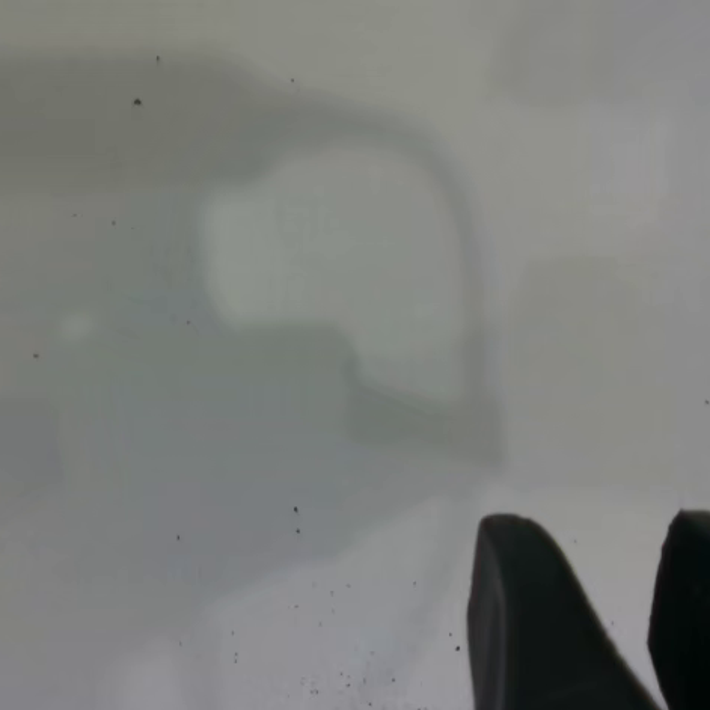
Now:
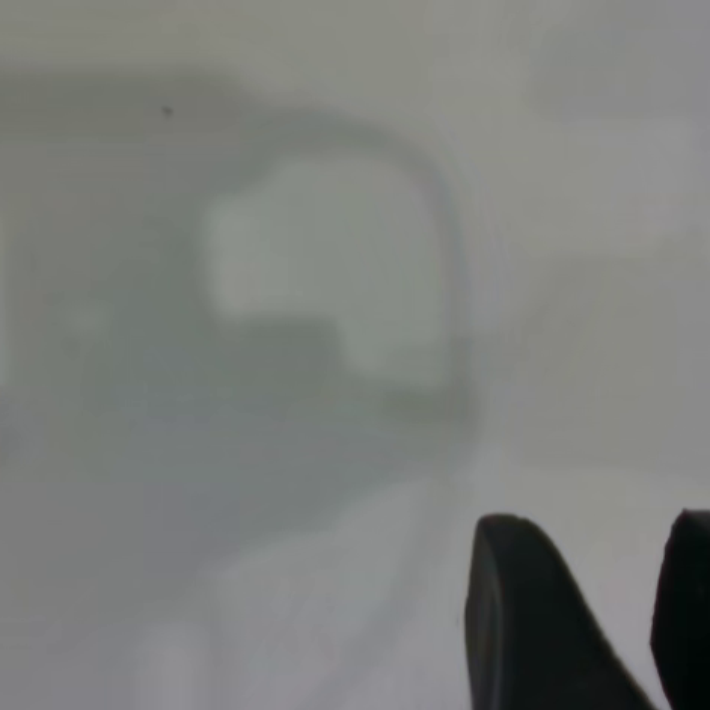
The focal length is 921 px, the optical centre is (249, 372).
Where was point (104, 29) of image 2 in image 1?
out of view
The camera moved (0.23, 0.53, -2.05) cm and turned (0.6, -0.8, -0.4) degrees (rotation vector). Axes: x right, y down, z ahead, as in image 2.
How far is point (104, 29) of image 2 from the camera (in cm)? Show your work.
Same point in image 1: out of view, so can't triangulate
Estimated depth: about 25.4 cm
